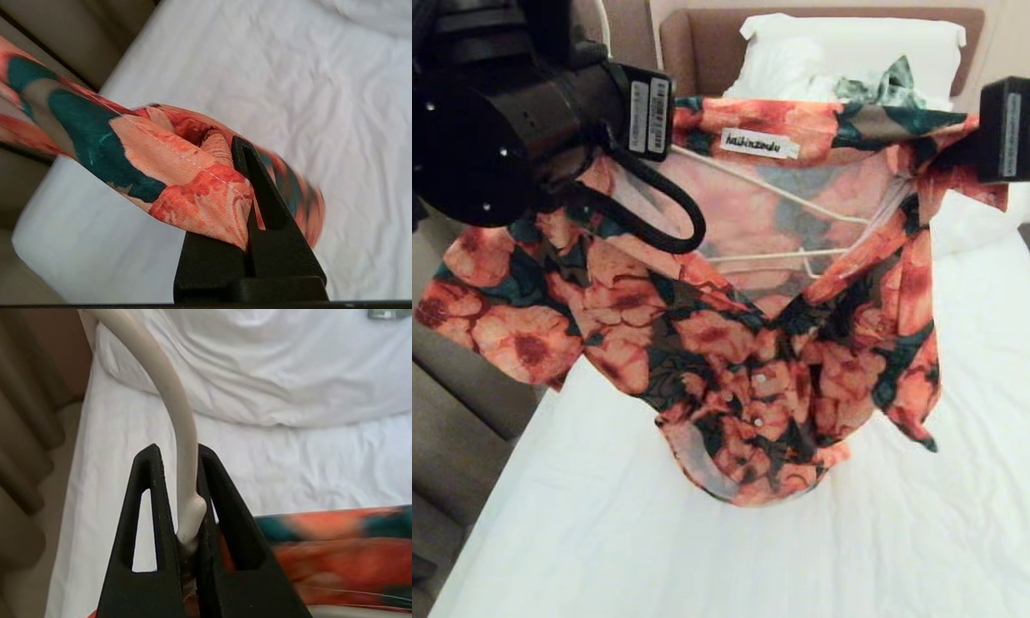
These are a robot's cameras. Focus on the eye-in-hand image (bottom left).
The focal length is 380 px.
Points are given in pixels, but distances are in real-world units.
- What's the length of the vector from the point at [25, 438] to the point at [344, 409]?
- 1.5 m
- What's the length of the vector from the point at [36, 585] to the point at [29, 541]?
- 0.2 m
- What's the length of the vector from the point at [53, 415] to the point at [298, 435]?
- 1.5 m
